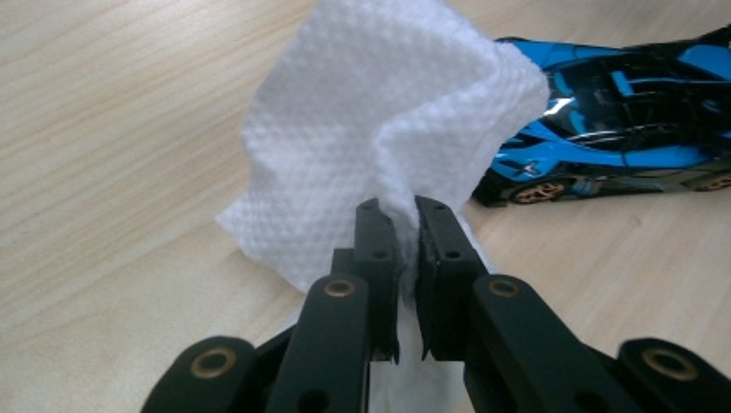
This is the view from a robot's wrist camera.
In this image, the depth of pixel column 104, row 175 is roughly 13 centimetres.
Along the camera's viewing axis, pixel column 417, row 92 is 9 centimetres out.
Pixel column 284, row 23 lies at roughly 17 centimetres from the camera.
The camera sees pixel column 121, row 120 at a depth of 14 centimetres.
